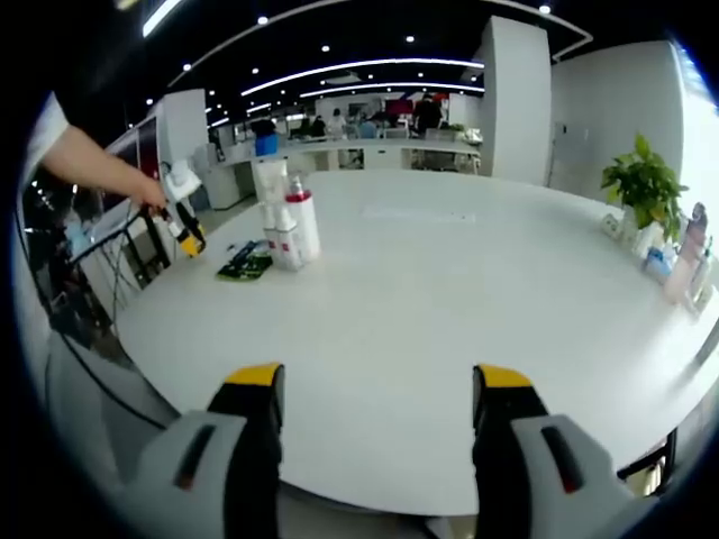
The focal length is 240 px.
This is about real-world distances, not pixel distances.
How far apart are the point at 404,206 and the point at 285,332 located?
48.8 cm

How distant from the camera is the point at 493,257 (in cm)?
40.9

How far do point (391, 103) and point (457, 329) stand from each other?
16.725ft

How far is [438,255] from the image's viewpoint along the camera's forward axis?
42.2 centimetres

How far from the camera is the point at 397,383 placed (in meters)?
0.22

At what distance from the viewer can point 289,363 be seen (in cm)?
24.1

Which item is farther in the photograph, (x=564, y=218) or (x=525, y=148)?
(x=525, y=148)

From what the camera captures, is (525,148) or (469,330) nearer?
(469,330)

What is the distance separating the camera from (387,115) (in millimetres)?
4111

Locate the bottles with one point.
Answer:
[287, 225]

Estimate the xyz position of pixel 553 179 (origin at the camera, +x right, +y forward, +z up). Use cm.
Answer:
(254.6, 248.2, 119.7)

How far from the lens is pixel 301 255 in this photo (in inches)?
15.53

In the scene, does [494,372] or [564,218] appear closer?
[494,372]

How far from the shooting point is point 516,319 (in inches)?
10.89

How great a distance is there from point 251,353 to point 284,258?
0.593 feet

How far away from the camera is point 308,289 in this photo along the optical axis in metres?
0.35

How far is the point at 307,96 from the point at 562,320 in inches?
229.13

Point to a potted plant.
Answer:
(642,180)

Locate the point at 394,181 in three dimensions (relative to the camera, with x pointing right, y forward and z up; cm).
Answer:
(7.8, 89.8, 32.6)
